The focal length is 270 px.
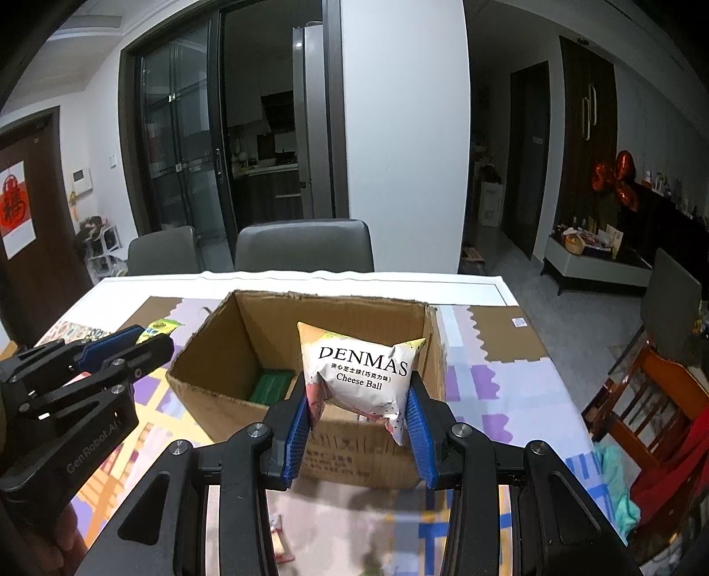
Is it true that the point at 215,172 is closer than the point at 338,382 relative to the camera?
No

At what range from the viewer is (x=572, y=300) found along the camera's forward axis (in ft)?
5.83

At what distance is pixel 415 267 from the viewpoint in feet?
4.82

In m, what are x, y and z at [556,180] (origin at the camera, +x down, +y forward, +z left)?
(-1.083, 1.727, -1.716)

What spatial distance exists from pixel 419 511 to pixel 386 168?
1.30 m

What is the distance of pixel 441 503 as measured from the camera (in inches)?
8.92

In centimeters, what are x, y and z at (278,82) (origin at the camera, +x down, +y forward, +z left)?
(-273.8, 241.5, 97.6)

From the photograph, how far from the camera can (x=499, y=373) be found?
373mm

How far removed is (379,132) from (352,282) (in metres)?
0.89

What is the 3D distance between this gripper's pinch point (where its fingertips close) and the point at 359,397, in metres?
0.03

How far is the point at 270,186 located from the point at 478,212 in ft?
8.74

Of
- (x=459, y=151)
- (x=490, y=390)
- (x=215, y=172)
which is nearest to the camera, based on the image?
(x=490, y=390)

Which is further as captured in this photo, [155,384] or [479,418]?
[155,384]

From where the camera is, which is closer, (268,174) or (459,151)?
(459,151)

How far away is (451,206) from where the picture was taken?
1.26 m

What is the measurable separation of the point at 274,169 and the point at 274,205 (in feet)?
1.57

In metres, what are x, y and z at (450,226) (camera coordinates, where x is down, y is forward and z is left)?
(-0.409, 1.317, -0.474)

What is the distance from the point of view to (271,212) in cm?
330.7

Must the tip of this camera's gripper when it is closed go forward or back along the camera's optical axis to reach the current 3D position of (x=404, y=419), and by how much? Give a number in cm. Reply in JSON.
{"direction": "back", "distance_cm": 2.8}

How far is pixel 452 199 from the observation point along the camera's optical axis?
1.23m

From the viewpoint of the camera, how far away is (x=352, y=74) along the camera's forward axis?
924 mm

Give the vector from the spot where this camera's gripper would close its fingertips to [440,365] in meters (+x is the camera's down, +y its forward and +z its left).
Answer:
(0.010, 0.074, -0.063)

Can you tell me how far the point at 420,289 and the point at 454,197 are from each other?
0.88m

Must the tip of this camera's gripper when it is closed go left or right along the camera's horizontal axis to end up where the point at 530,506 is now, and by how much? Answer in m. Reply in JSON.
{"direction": "right", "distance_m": 0.042}

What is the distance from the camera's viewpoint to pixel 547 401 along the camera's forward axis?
316 millimetres

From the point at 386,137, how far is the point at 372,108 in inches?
6.25

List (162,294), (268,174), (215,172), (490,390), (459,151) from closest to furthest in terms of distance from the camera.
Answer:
(490,390), (162,294), (459,151), (215,172), (268,174)
